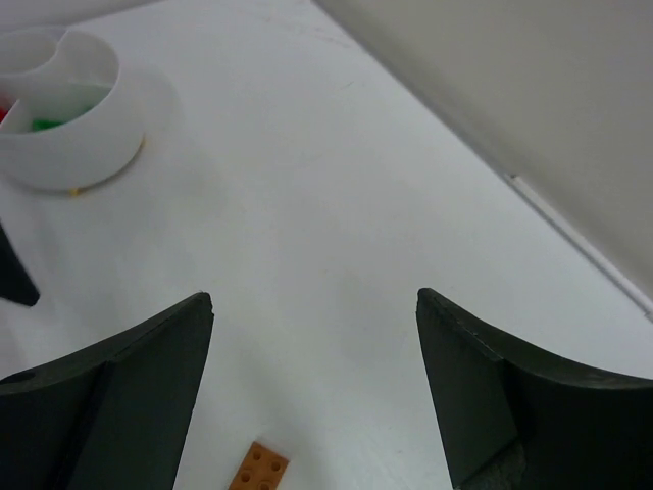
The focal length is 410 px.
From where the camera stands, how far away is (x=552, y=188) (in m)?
0.458

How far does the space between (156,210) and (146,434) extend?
353mm

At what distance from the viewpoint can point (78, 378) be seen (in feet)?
0.240

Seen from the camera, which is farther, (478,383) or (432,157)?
(432,157)

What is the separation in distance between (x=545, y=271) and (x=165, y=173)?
412mm

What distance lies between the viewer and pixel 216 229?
0.406m

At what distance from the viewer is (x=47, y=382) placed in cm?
7.1

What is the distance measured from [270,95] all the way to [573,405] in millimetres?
511

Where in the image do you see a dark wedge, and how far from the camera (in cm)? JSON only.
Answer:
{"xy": [14, 274], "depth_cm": 28.2}

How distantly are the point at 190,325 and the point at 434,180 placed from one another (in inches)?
15.07

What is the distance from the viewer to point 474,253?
41.3cm

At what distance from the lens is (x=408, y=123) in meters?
0.499

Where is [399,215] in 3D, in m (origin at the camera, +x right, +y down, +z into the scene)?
(0.075, -0.034, 0.429)

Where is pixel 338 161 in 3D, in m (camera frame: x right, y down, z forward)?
(0.011, -0.098, 0.460)

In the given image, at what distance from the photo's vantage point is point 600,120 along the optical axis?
1.236ft

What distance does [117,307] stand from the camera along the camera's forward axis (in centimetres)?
36.0

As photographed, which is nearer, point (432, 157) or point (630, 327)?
point (630, 327)

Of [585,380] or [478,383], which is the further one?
[478,383]
